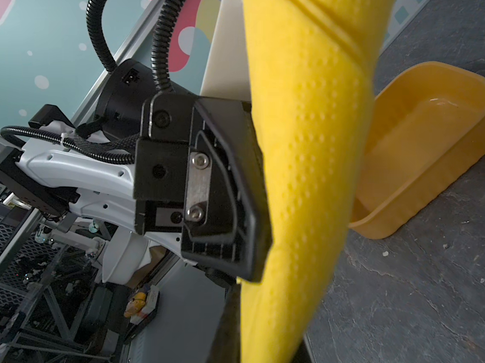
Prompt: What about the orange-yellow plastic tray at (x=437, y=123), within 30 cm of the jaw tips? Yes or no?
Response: No

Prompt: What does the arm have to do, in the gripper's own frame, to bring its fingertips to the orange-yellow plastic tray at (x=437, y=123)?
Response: 26.8 cm to the right / 7.9 cm down / 32.4 cm forward

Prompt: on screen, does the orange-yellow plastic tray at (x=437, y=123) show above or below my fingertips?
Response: Above

